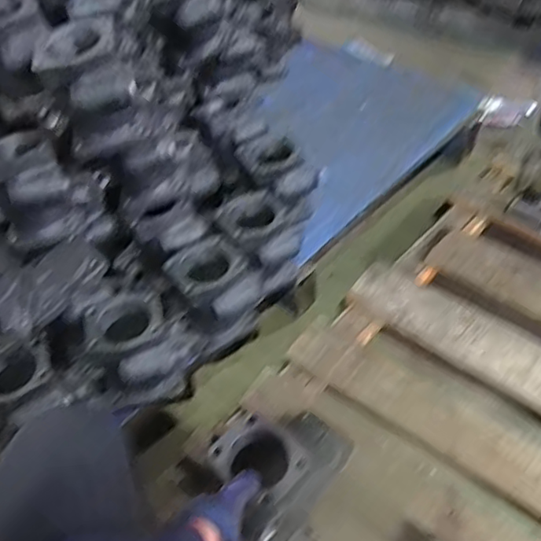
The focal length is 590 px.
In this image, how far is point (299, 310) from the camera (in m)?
1.14

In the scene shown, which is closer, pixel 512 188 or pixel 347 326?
pixel 347 326

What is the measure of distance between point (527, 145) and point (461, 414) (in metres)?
0.67

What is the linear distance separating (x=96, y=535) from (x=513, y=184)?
1036 millimetres

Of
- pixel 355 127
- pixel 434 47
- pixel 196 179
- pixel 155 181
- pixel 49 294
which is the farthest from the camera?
pixel 434 47

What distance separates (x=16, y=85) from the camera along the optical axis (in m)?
0.83

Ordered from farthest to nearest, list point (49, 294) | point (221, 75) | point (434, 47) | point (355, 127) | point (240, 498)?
point (434, 47) > point (355, 127) > point (221, 75) > point (49, 294) > point (240, 498)

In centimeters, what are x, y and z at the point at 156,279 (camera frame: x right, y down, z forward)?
(-18.7, 1.5, 97.1)

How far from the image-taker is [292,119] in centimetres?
130.1

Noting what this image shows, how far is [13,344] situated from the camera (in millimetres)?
763

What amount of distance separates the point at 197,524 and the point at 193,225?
19.30 inches

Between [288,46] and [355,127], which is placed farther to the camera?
[288,46]

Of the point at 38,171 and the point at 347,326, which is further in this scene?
the point at 347,326

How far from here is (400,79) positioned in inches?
57.44

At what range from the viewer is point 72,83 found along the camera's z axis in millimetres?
736

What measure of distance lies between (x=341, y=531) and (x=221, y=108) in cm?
76.3

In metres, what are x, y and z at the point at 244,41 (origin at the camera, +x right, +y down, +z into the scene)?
(-0.045, -0.399, 1.052)

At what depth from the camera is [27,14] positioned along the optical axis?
79.8cm

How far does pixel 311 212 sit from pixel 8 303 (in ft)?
1.85

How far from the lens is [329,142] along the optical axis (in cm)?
126.1

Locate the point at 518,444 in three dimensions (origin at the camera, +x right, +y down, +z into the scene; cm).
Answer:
(33.3, 23.4, 79.6)

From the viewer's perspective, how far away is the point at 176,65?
104.7 centimetres

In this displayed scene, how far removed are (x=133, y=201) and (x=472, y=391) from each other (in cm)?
65.2
